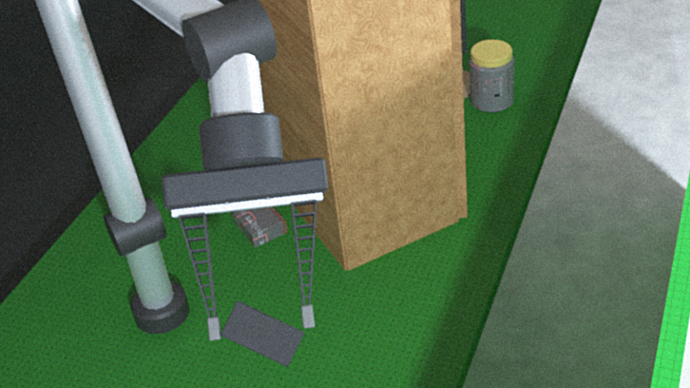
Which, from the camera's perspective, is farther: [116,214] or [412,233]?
[412,233]

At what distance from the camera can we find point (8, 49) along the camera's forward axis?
4.996 feet

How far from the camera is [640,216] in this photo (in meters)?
2.402

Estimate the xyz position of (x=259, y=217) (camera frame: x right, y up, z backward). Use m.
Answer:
(-0.126, -0.035, -1.464)

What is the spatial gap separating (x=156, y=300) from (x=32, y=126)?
464 mm

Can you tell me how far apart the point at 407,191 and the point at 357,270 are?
13.3cm

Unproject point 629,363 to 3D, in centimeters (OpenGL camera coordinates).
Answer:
(59.8, -35.6, -205.3)

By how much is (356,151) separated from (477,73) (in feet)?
1.357

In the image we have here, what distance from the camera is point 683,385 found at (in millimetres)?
1995

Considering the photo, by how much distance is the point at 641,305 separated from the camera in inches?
85.63

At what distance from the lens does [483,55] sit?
5.248 feet

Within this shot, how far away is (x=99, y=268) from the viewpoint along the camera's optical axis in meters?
1.450

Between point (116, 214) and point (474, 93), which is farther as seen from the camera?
point (474, 93)

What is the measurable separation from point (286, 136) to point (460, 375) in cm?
42.3

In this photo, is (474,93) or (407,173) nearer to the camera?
(407,173)

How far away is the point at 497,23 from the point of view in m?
1.881

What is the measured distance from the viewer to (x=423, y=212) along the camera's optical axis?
1401 mm
